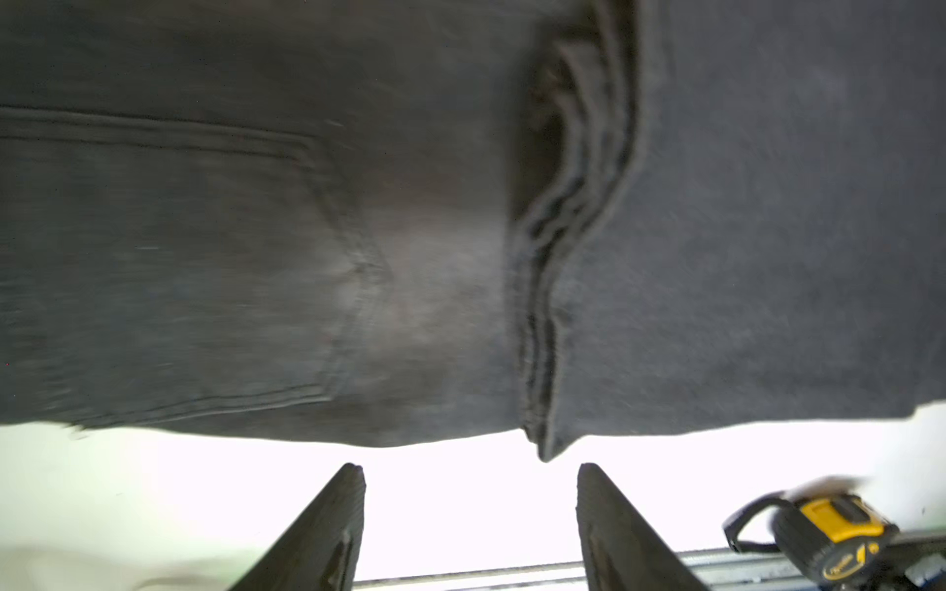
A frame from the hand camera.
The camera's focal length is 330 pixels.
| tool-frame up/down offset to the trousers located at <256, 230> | Up 2.0 in. |
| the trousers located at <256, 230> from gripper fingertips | 4.6 in. |
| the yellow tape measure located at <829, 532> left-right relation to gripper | Right. |
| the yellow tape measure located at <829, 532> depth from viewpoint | 9.8 in. |
